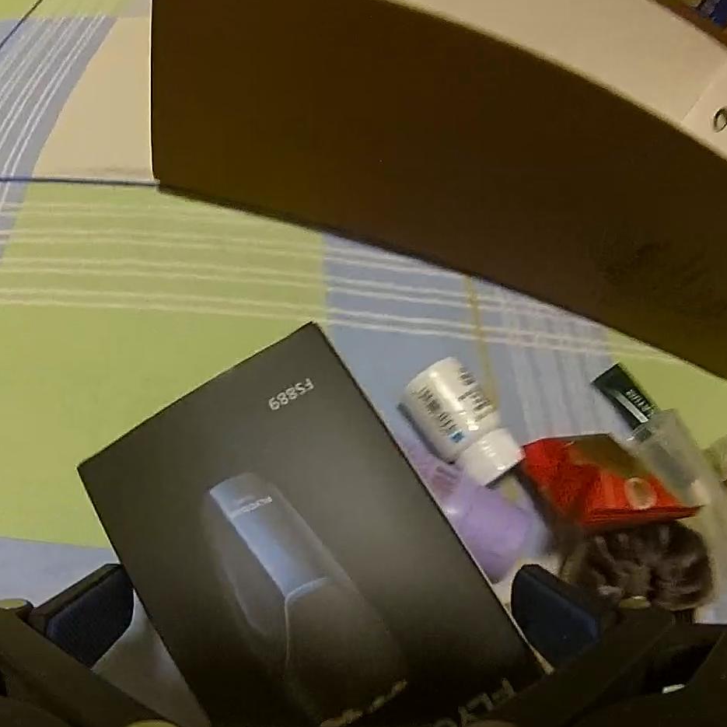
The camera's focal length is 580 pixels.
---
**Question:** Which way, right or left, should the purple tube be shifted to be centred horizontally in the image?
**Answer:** left

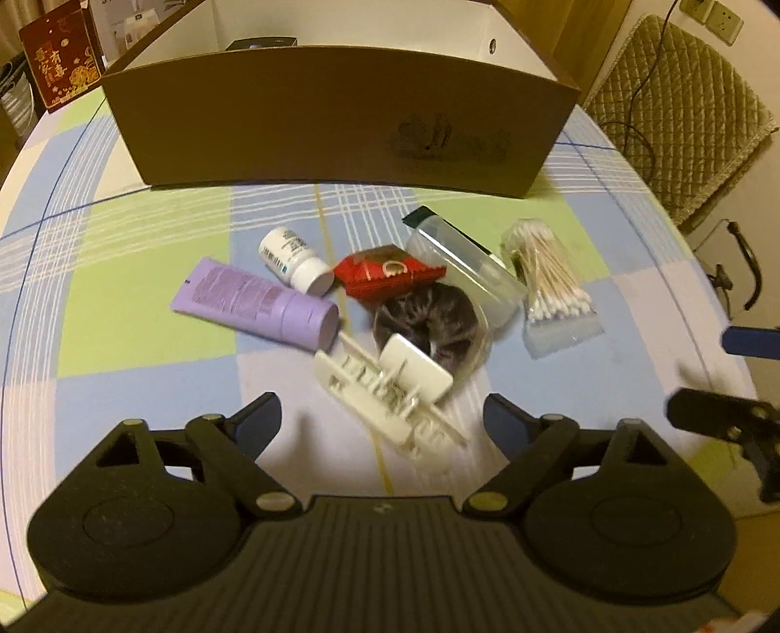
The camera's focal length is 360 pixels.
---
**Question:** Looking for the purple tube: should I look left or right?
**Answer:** left

